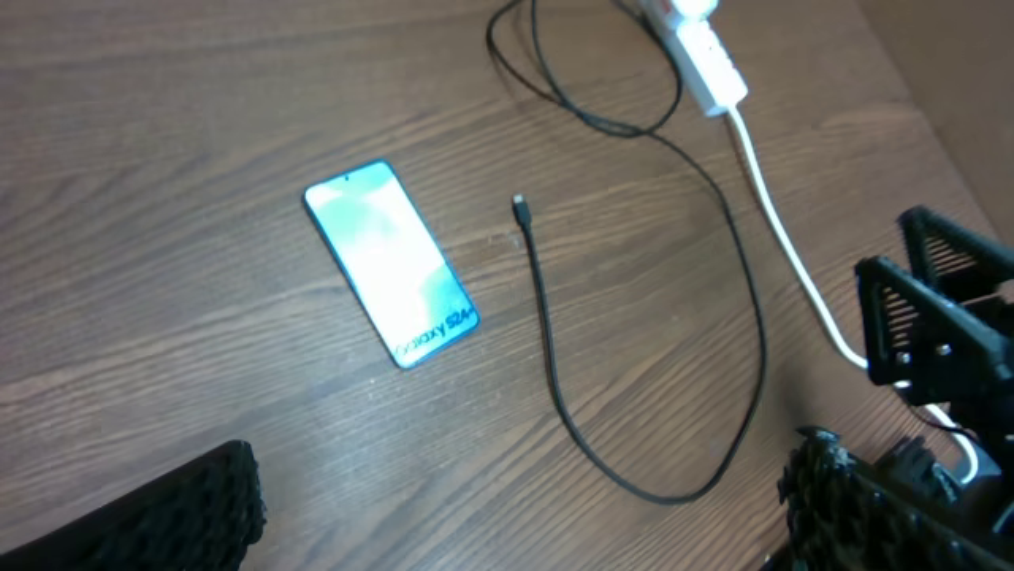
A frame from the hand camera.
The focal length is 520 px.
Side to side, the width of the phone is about 7.3 cm.
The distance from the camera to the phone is 39.8 cm.
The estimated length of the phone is 15.6 cm.
